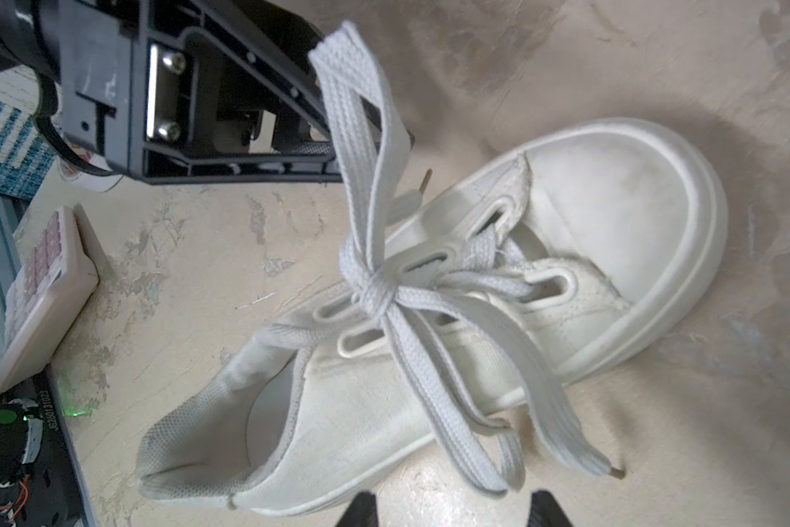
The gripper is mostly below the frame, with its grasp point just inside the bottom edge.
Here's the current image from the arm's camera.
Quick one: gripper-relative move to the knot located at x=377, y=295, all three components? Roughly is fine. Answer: 0.02 metres to the left / 0.03 metres up / 0.06 metres forward.
